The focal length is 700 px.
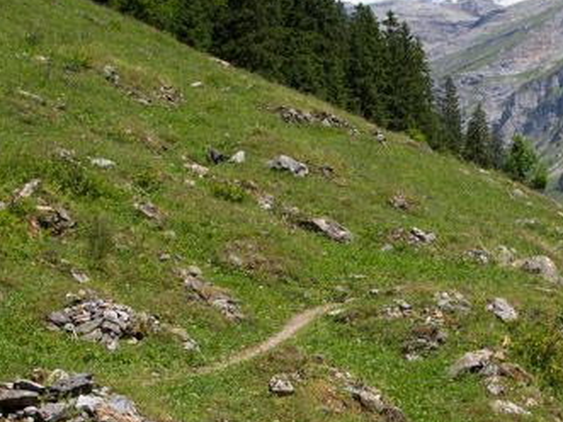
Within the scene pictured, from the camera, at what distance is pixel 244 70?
2640 inches

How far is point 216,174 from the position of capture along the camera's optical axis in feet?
131

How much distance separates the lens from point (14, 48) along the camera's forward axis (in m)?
46.0

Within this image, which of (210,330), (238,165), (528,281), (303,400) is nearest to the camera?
(303,400)

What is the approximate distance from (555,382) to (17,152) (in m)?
24.1

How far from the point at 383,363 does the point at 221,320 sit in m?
6.15

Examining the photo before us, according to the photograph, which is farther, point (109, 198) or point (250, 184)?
point (250, 184)

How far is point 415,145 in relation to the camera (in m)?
61.6

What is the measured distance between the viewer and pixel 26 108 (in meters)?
38.3

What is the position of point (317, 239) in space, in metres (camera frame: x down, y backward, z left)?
(1.49, -35.91, -1.92)

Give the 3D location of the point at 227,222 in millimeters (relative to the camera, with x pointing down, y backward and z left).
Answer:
(620, -33791, 2399)

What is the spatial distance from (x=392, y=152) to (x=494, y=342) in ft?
104

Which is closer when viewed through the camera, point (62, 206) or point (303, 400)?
point (303, 400)

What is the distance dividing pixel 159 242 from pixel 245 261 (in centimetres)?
367

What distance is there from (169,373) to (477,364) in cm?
1016

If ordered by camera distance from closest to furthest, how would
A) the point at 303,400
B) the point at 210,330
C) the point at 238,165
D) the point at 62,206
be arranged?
the point at 303,400 → the point at 210,330 → the point at 62,206 → the point at 238,165

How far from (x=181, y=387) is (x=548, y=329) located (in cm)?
1456

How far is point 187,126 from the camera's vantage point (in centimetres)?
4570

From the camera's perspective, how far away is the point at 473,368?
22835 millimetres

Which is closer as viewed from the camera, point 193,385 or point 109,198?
point 193,385

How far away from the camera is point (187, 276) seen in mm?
27904

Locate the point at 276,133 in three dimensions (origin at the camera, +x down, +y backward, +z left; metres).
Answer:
(-4.97, -47.69, 0.10)

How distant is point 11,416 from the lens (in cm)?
1660
